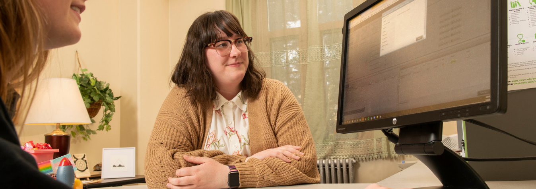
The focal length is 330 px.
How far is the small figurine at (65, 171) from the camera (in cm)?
65.1
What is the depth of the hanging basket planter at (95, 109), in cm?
257.0
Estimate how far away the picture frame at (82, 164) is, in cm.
216.4
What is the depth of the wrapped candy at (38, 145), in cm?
93.1
